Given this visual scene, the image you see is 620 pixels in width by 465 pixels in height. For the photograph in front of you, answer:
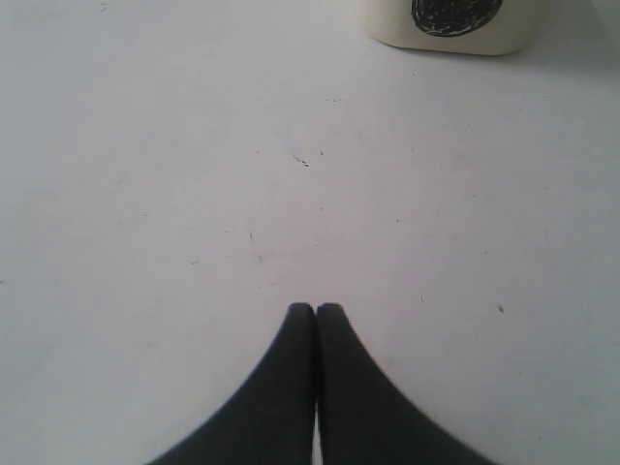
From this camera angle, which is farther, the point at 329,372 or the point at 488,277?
the point at 488,277

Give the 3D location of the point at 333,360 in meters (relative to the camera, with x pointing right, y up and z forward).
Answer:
(0.005, -0.028, 0.088)

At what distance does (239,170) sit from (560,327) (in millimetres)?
200

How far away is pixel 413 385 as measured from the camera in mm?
219

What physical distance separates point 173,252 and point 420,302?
0.134 metres

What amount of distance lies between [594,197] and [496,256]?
0.091 m

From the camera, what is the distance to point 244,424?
6.8 cm

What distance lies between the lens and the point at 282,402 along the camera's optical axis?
7.4 cm

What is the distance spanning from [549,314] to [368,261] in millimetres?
96

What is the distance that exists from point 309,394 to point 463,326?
18.0 cm

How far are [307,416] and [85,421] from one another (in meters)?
0.169

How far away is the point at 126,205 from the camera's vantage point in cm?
27.8

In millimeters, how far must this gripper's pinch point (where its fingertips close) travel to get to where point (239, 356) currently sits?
114

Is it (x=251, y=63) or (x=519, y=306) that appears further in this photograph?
(x=251, y=63)

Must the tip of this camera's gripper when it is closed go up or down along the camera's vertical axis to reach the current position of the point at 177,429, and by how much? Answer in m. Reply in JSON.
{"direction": "down", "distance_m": 0.060}

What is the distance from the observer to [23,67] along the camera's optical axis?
0.364 metres

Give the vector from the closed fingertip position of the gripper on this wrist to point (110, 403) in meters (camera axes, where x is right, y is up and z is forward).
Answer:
(-0.086, -0.051, 0.087)

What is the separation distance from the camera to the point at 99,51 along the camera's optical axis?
1.258ft

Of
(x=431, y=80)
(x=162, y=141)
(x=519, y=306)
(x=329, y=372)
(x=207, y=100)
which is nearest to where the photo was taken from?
(x=329, y=372)

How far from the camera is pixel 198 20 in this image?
42.3cm

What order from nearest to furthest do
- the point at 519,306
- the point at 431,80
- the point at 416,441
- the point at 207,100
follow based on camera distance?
the point at 416,441 → the point at 519,306 → the point at 207,100 → the point at 431,80

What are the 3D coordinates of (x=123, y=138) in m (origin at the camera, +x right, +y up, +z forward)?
(-0.123, 0.048, 0.318)

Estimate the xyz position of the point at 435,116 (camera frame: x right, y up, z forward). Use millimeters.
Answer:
(93, 69, 352)

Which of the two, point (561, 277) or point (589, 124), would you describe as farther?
point (589, 124)

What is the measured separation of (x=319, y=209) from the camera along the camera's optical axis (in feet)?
0.937

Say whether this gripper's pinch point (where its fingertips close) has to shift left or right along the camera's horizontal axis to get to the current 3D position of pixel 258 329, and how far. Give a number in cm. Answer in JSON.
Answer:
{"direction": "left", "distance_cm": 2.6}

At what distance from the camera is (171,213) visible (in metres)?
0.277
